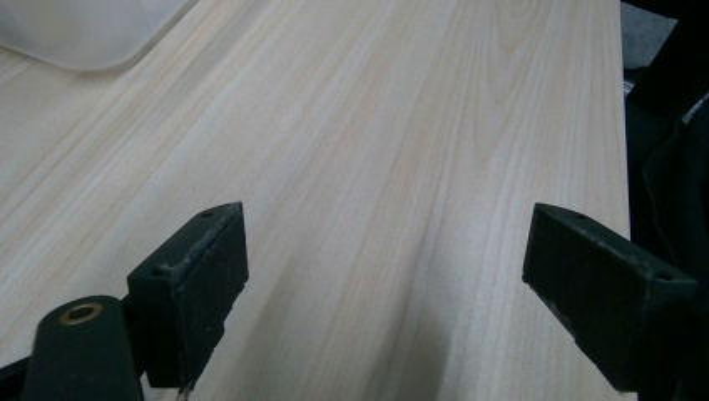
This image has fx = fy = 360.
In this photo, of pixel [358, 284] and pixel [574, 176], the one closer to the camera is pixel [358, 284].
Of pixel [494, 65] and the container at [76, 32], the one sitting further away is pixel [494, 65].
Along the camera's viewing axis, pixel [420, 147] is 162 millimetres out.
